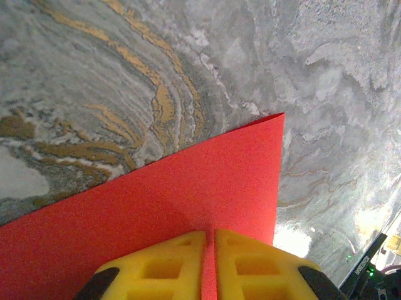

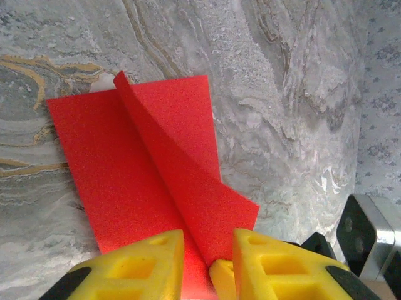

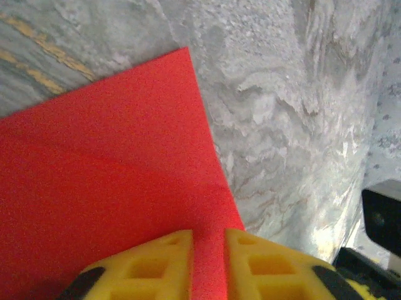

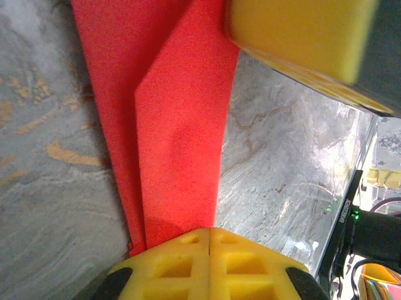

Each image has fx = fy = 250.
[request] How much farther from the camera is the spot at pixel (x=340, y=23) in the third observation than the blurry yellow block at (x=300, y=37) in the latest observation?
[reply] 13.9 centimetres.
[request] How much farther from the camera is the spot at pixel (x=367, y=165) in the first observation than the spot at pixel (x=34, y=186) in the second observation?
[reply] 11.7 centimetres.
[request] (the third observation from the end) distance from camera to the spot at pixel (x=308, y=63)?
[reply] 29.8 centimetres.
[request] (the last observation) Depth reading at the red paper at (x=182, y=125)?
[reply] 7.8 centimetres.
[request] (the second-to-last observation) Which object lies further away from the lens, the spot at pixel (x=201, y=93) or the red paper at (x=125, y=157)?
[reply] The spot at pixel (x=201, y=93).
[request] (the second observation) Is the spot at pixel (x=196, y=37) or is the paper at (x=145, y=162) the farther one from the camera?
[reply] The spot at pixel (x=196, y=37).
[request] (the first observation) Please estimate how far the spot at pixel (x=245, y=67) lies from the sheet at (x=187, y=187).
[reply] 4.2 centimetres.
